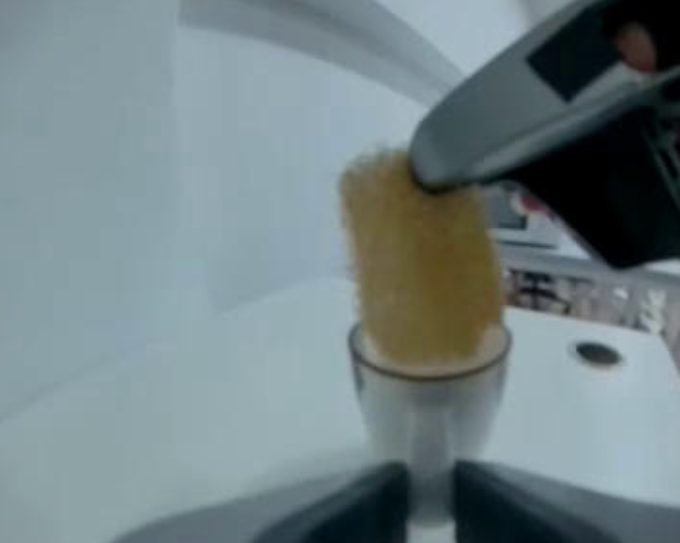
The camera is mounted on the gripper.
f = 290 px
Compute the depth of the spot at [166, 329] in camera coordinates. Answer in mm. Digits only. 422
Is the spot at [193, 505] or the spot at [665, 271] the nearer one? spot at [193, 505]
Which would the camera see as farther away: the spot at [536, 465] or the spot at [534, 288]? spot at [534, 288]
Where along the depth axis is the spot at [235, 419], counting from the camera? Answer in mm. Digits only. 232
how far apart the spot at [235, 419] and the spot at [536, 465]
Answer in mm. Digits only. 235
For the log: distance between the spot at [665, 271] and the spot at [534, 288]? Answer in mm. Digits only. 1703
